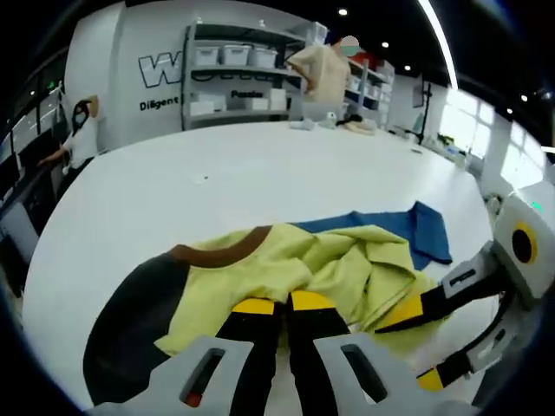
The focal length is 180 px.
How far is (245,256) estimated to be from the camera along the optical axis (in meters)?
0.186

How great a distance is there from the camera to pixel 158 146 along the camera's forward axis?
56.1 centimetres

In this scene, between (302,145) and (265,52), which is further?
(265,52)

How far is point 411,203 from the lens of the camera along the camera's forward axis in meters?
0.345

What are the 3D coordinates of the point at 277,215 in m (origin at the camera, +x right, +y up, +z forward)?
(-0.006, -0.012, 0.271)

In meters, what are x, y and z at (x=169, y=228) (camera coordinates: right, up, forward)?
(-0.158, -0.030, 0.225)

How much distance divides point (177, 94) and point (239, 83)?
92.5cm

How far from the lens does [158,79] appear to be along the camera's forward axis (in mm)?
1485

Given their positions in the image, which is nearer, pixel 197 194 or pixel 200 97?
pixel 197 194

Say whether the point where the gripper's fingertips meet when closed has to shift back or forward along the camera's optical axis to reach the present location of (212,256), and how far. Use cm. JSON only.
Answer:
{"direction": "forward", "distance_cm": 5.3}

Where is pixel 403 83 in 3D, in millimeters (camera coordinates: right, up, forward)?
(3555, 3598, 3543)

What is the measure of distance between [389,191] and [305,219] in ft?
0.833

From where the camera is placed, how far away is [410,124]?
3.824 metres

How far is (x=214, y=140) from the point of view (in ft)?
1.963

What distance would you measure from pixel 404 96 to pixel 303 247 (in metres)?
5.907

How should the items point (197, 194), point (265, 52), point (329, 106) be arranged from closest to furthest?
point (197, 194) → point (329, 106) → point (265, 52)

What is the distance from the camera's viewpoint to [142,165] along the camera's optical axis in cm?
40.1

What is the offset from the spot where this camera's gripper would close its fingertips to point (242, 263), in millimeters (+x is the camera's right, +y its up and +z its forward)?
(-37, -6, 55)

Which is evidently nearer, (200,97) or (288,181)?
(288,181)

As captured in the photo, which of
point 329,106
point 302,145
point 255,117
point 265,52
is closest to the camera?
point 302,145

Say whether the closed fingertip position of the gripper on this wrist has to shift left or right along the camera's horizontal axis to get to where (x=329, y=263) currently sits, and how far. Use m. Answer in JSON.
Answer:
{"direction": "right", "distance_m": 0.049}

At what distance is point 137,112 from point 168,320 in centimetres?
255.7

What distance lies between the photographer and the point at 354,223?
0.267m

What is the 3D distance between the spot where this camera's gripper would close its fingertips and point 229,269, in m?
0.071

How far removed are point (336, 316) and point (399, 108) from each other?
5844 mm

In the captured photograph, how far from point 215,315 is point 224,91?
2.751 meters

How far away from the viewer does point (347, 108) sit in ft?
9.959
